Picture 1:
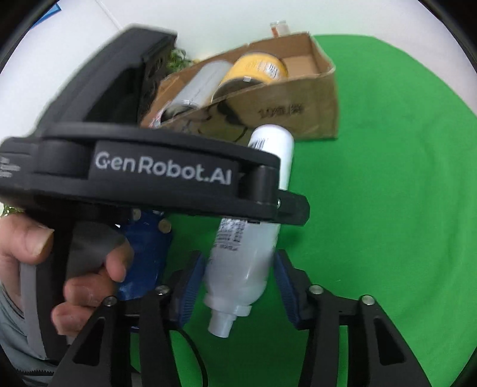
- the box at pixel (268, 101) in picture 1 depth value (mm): 156
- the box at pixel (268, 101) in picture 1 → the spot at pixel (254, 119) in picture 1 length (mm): 29
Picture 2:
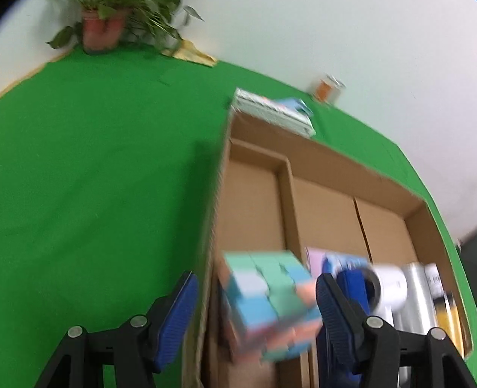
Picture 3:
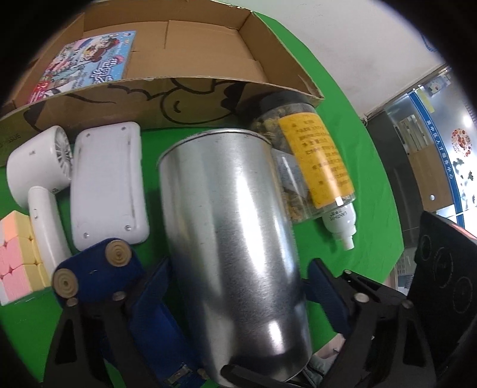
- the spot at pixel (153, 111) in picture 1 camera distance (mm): 399
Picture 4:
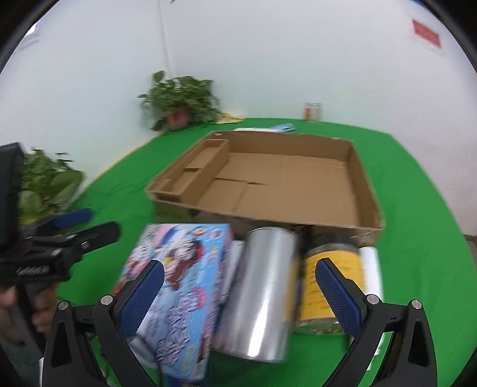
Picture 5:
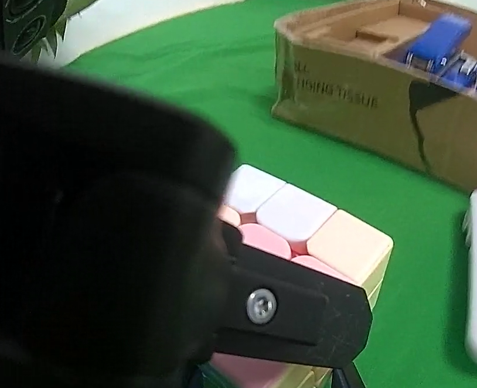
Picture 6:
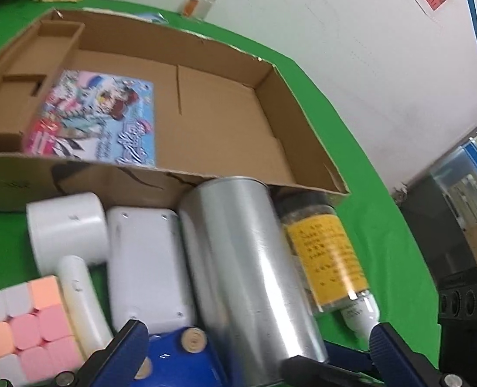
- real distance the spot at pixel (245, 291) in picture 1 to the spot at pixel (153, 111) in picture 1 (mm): 477
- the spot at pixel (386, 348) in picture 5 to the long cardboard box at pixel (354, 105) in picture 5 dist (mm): 177
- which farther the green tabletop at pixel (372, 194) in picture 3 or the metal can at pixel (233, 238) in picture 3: green tabletop
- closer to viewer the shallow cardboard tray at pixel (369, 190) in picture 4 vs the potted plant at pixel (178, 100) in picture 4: shallow cardboard tray
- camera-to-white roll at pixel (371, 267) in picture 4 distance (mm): 217
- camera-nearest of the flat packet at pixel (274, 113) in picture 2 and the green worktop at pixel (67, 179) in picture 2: green worktop
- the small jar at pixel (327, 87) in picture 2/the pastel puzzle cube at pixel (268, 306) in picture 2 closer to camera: pastel puzzle cube
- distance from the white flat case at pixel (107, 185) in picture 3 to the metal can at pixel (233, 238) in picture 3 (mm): 104
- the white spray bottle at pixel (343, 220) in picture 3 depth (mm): 205
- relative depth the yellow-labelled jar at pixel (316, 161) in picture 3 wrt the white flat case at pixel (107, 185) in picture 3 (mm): 23
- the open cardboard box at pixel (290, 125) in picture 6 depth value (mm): 418
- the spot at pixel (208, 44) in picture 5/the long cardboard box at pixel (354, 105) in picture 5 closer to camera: long cardboard box at pixel (354, 105) in picture 5
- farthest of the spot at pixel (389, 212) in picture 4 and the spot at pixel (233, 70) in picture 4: spot at pixel (233, 70) in picture 4
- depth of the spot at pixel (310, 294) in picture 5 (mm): 71
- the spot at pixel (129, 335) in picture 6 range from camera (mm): 85
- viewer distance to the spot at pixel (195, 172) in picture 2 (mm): 306
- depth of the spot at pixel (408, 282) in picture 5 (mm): 181
